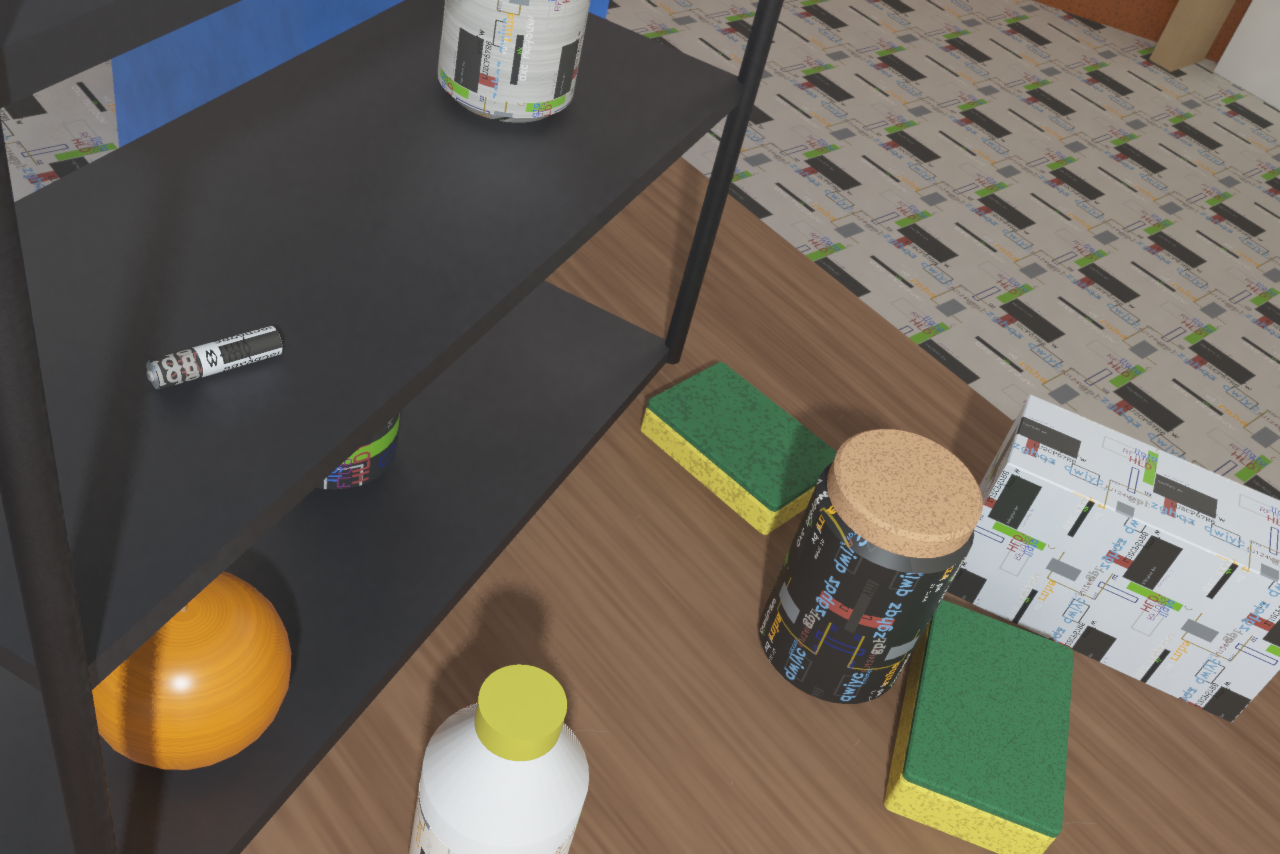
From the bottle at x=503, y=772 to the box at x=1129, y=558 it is thirty-six centimetres.
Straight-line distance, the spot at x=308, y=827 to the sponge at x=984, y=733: thirty-one centimetres.
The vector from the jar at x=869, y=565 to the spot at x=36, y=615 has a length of thirty-five centimetres.
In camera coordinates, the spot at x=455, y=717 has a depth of forty-six centimetres.
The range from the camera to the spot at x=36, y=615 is thirty-one centimetres.
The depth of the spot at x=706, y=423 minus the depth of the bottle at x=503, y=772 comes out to twenty-nine centimetres.
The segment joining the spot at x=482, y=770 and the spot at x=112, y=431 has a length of sixteen centimetres.
